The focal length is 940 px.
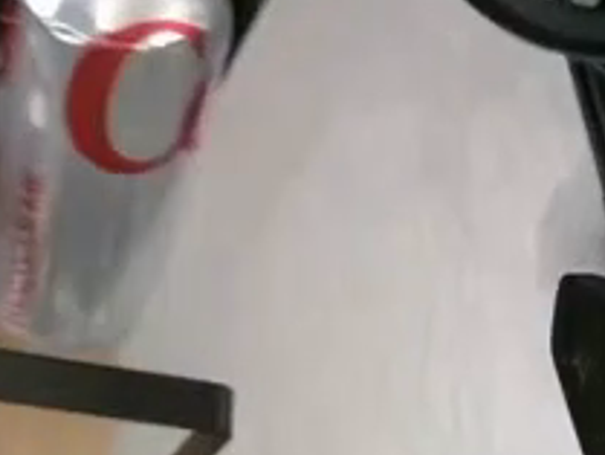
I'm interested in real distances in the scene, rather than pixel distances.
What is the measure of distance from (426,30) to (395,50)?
0.109ft

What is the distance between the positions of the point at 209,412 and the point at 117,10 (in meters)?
0.10

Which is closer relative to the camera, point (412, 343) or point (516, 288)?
point (412, 343)

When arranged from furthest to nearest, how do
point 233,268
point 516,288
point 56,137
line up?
point 516,288 → point 233,268 → point 56,137

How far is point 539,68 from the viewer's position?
59.6cm

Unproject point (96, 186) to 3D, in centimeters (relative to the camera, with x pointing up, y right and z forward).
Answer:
(1.1, -5.5, 24.6)

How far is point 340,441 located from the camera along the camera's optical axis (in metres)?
0.41

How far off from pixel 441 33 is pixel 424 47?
2.1 centimetres

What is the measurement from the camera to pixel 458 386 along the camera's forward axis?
44.6cm

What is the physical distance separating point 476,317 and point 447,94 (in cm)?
14.3

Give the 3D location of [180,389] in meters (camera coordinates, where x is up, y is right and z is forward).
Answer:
(-0.033, -0.026, 0.194)

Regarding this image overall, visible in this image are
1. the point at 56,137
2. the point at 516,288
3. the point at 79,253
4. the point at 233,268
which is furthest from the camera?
the point at 516,288

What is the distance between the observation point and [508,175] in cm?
53.3

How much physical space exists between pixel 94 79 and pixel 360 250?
0.841 feet

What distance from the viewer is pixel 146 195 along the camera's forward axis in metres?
0.26

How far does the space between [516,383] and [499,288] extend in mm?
50

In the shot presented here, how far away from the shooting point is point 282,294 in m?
0.43

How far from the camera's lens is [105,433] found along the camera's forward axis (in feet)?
1.05

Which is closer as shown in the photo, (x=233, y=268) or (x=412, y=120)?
(x=233, y=268)

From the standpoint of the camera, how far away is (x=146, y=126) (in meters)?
0.24

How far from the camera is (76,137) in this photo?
235 millimetres

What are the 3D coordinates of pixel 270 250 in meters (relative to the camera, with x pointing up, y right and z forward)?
(-0.010, -0.017, 0.446)
